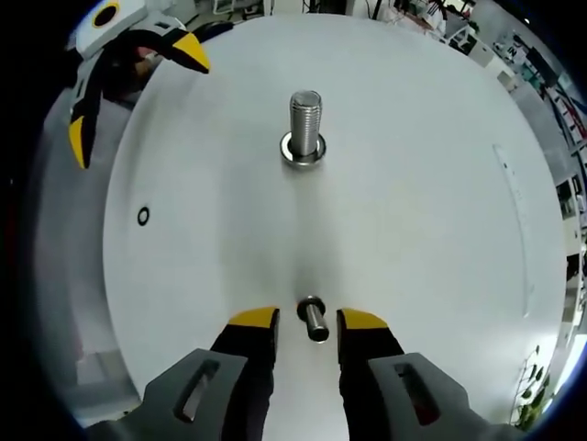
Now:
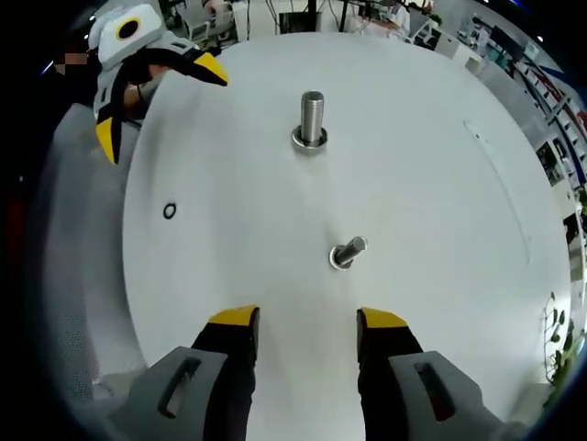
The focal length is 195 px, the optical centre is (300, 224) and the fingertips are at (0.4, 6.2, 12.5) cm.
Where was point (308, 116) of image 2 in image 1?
[299, 125]
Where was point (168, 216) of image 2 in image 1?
[142, 222]
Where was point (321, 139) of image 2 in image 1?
[317, 152]
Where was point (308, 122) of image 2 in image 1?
[300, 133]
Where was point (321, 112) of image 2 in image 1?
[317, 120]
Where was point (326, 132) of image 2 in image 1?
[324, 141]
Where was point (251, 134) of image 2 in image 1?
[237, 134]
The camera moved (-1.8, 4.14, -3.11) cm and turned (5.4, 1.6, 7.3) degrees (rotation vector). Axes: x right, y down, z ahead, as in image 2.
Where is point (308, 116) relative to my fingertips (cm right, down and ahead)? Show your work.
Same point in image 1: (299, 125)
Lens distortion: too large to triangulate
Depth ≈ 14.8 cm
Right of the camera ≈ 0.7 cm
Down from the camera ≈ -9.2 cm
From the fingertips = (right, down, depth) - fingertips = (0.7, -9.2, 14.8) - (0.4, 6.2, 12.5) = (0.3, -15.4, 2.3) cm
Between the fingers? no
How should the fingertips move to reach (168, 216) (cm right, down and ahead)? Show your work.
Same point in image 1: (142, 222)
Lens distortion: too large to triangulate
Depth ≈ 17.1 cm
Right of the camera ≈ -13.9 cm
Down from the camera ≈ -0.9 cm
From the fingertips = (right, down, depth) - fingertips = (-13.9, -0.9, 17.1) - (0.4, 6.2, 12.5) = (-14.3, -7.1, 4.6) cm
Between the fingers? no
